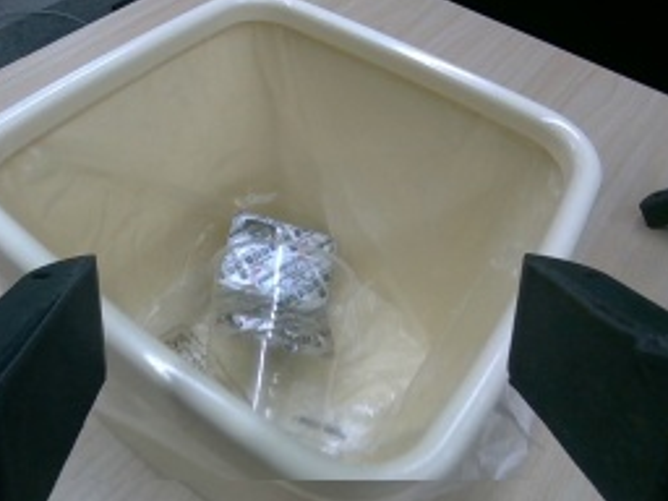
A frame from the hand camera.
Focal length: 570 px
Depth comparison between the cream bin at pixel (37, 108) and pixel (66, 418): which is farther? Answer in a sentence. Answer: The cream bin at pixel (37, 108) sits farther back.
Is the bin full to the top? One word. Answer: No
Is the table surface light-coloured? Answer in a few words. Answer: Yes, it's light wood-toned.
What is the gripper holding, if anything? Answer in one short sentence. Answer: The gripper isn't holding anything.
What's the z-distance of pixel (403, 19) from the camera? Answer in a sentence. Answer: The depth is 51 centimeters.
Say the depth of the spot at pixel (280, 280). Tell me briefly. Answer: Around 28 centimeters.
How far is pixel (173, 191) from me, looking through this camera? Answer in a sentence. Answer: The depth is 25 centimeters.
